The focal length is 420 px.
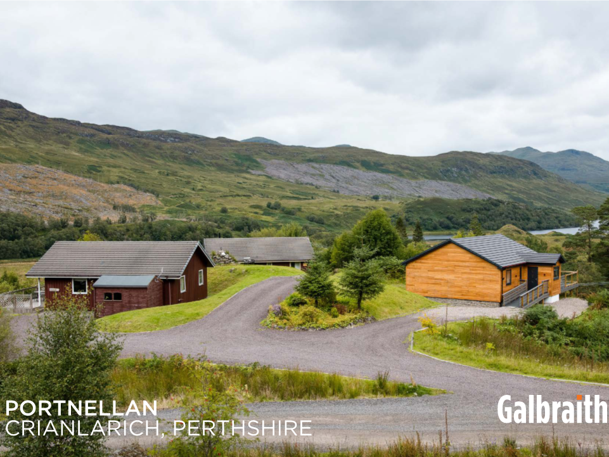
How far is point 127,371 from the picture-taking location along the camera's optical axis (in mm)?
14871

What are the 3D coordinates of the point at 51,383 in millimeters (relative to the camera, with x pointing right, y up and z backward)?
(-4225, -2588, -7020)

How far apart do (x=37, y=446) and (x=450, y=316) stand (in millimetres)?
22003

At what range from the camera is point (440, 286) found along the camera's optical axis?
31.4m

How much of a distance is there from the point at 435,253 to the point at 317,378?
21.2 meters

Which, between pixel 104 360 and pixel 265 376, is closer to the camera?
pixel 104 360

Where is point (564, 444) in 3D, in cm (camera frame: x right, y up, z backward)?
(544, -453, -877)

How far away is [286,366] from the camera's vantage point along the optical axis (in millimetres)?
15015

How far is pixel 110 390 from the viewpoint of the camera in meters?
7.93

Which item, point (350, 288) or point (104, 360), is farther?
point (350, 288)

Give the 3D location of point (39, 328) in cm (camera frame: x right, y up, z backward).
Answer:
(-476, -180, -755)

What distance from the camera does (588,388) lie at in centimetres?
1229

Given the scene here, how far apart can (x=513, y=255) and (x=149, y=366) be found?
29463 mm

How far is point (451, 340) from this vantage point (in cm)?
1826

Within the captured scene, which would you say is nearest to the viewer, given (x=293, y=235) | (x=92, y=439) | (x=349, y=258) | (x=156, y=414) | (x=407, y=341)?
(x=92, y=439)

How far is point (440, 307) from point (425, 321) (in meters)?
9.37

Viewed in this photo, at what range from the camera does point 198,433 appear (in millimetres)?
7452

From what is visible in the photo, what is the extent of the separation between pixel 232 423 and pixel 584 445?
7527 millimetres

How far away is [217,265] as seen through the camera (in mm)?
45114

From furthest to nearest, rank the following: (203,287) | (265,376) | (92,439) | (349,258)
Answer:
(349,258) → (203,287) → (265,376) → (92,439)

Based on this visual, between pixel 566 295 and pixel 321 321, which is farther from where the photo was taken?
pixel 566 295

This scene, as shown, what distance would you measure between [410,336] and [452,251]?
13.6 metres

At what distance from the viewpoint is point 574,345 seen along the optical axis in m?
18.4
